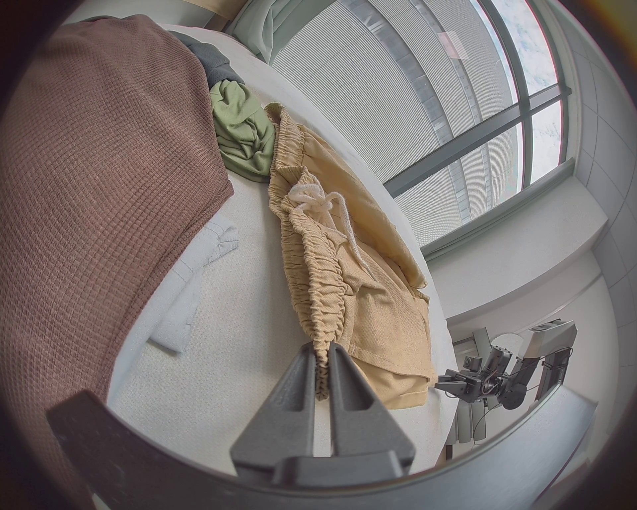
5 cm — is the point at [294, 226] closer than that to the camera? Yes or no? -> No
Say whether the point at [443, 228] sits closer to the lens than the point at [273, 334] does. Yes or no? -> No
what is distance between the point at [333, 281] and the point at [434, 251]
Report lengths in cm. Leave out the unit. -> 211.6
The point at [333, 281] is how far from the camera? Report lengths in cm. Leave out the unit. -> 9.8
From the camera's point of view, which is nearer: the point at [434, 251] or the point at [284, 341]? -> point at [284, 341]
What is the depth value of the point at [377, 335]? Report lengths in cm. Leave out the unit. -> 10.6
